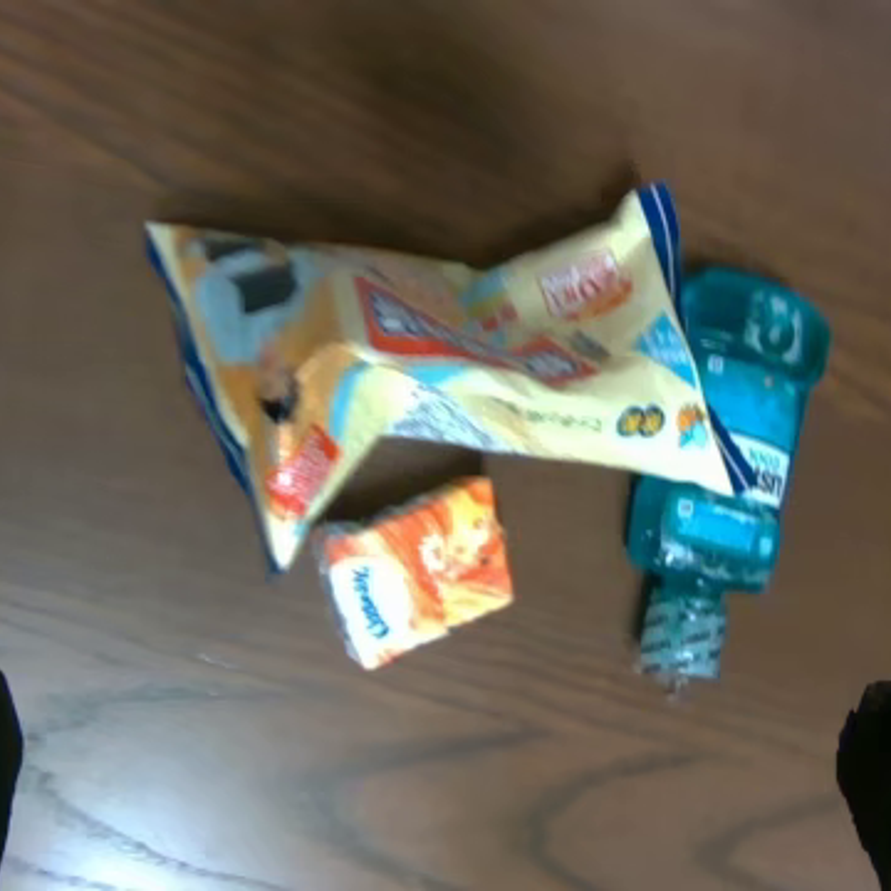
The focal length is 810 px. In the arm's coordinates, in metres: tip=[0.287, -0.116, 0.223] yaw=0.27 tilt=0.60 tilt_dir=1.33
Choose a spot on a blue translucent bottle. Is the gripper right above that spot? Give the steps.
Blue translucent bottle: at (704, 535)
Going straight down, the gripper lands at: (256, 564)
Offset right in the image ≈ 0.178 m
Offset up in the image ≈ 0.012 m
Image right, in the arm's axes = (cos(yaw), sin(yaw)) = (cos(0.27), sin(0.27)) = (0.964, 0.267)
Image up, in the arm's axes = (-sin(yaw), cos(yaw)) = (-0.267, 0.964)
Move = offset right * image right + offset up * image up = 0.178 * (0.964, 0.267) + 0.012 * (-0.267, 0.964) = (0.168, 0.059) m
Goal = tip + move = (0.287, -0.116) + (0.168, 0.059) = (0.455, -0.057) m
Length of the move = sqrt(0.168^2 + 0.059^2) = 0.178 m
Lined up (within 0.02 m)? 0.178 >= 0.02, so no
